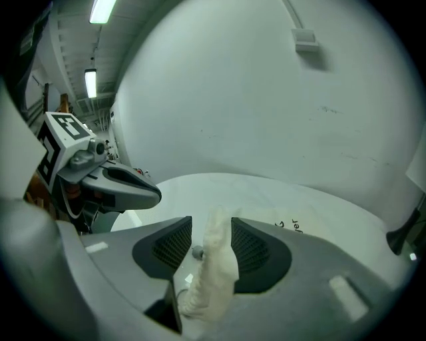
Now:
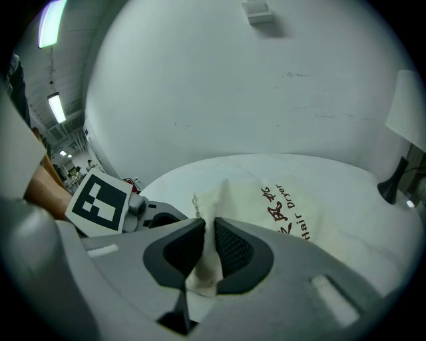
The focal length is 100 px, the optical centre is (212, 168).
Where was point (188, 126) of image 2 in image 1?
[213, 136]
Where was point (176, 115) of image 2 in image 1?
[205, 123]
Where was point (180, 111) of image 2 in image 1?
[210, 120]
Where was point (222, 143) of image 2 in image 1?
[243, 161]
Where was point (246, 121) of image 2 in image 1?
[273, 145]
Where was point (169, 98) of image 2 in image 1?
[202, 105]
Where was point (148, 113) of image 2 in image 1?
[177, 114]
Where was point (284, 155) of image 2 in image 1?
[302, 187]
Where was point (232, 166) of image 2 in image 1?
[249, 186]
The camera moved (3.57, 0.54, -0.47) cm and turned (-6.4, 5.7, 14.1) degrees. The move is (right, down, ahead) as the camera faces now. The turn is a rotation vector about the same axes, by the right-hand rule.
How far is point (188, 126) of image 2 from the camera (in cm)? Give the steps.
Match in image 1: (213, 136)
Lens distortion: small
Corrected for the turn = (213, 136) rotated by (6.4, -5.7, -14.1) degrees = (193, 125)
Disparity in x = 193 − 188 = 5 px, too small to triangulate
Estimated depth ≈ 50.2 cm
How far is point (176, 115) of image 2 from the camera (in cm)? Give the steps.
Match in image 1: (205, 123)
Lens distortion: too large to triangulate
Estimated depth ≈ 48.8 cm
